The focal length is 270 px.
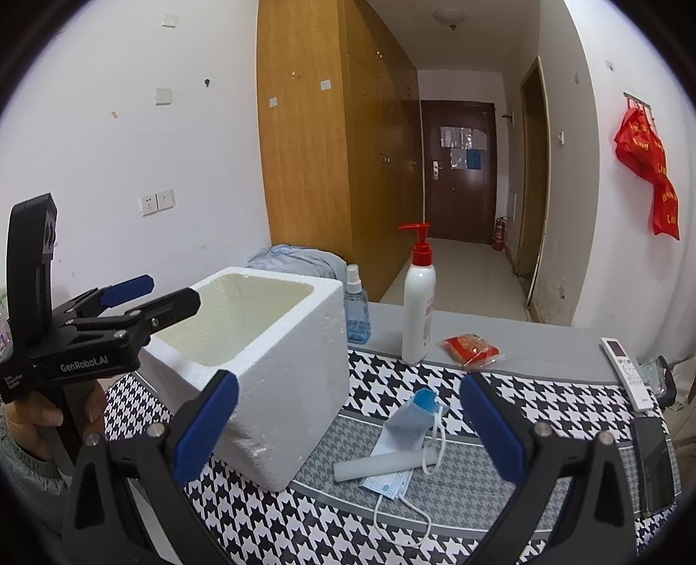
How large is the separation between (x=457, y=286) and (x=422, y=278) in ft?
7.093

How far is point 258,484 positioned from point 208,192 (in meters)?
1.362

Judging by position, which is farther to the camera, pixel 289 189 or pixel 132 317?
pixel 289 189

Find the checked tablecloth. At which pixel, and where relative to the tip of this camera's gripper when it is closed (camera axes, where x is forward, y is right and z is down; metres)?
(544,404), offset (0.137, 0.264, 0.111)

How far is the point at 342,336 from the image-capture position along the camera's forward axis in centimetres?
28.2

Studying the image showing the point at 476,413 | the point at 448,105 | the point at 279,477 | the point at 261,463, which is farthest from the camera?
the point at 448,105

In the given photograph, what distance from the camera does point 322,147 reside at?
1.297 m

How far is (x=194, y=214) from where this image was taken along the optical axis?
112.8 centimetres

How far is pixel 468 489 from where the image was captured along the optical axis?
19.4cm

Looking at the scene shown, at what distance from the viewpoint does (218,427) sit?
8.4 centimetres

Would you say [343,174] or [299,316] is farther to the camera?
[343,174]

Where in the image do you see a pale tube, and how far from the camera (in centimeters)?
(379, 466), 22.3 centimeters

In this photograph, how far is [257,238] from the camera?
159.4 cm

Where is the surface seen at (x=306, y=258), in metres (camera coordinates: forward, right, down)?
(1.483, -0.237, -0.208)

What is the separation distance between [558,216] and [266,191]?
6.270 feet

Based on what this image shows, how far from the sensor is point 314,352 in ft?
0.762

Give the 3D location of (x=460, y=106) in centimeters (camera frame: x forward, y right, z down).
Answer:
(271.2, 151.5, -257.0)

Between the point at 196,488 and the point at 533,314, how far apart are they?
7.170ft

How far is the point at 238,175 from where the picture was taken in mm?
1328
